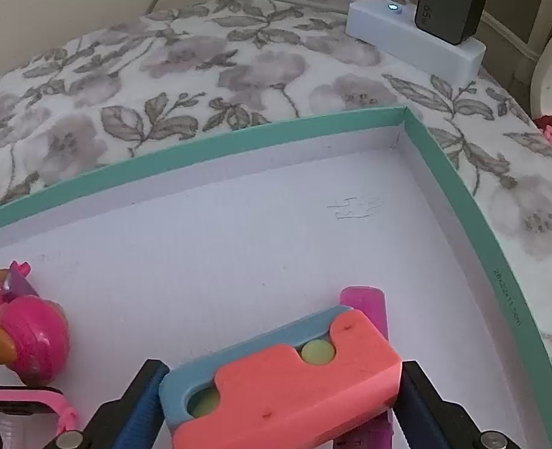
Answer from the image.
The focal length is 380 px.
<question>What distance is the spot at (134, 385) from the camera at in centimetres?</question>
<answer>9.4 centimeters or so.</answer>
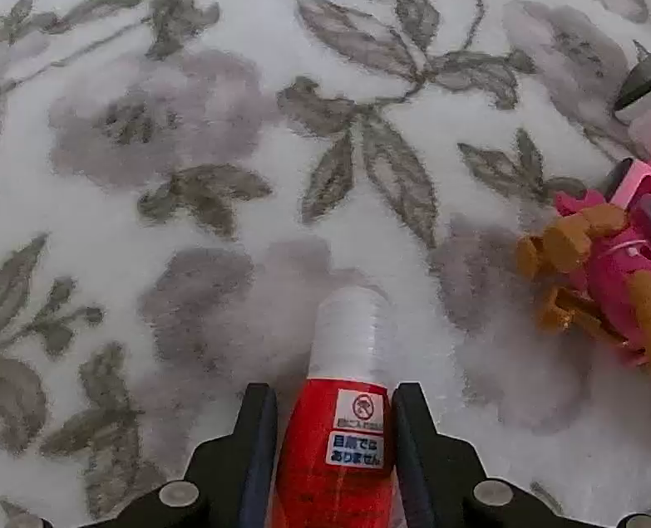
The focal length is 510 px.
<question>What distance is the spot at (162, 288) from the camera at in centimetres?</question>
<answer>13.6 centimeters or so.</answer>
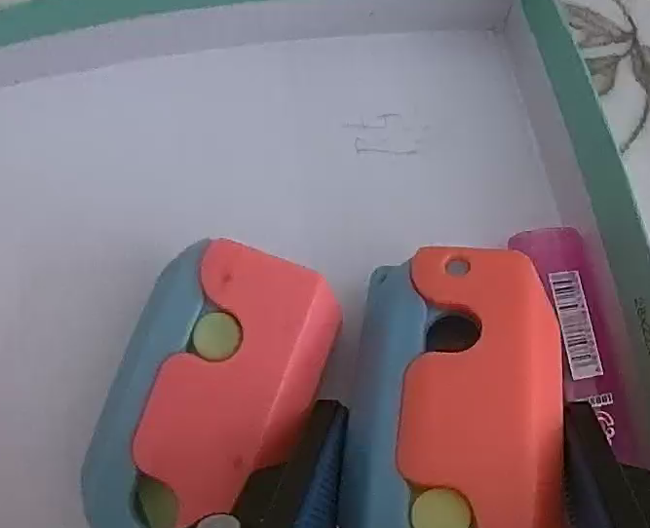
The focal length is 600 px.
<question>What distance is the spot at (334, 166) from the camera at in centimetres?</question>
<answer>15.9 centimeters or so.</answer>
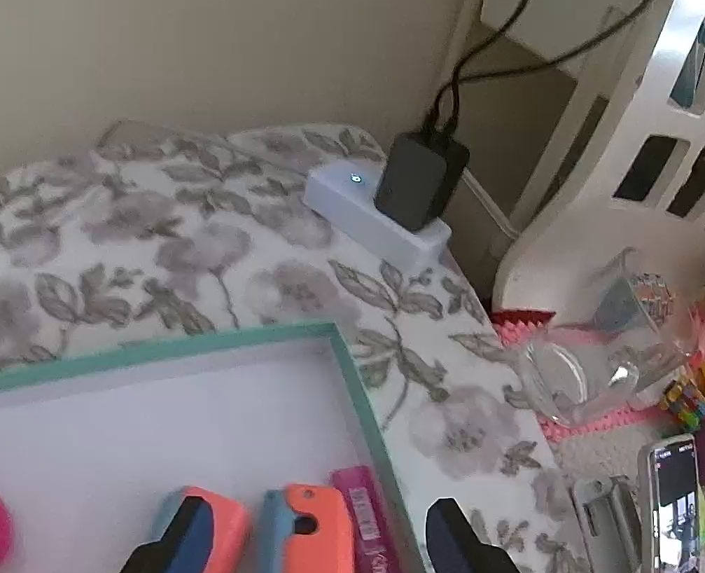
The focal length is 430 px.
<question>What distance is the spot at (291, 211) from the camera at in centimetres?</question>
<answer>34.8 centimeters or so.</answer>
